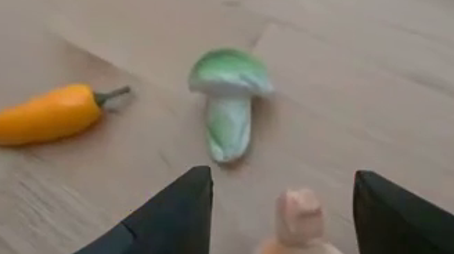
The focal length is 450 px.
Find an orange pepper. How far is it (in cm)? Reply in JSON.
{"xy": [36, 116], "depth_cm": 15.6}
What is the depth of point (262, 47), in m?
0.18
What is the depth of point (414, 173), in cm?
14.6
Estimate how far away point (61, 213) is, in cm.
15.1
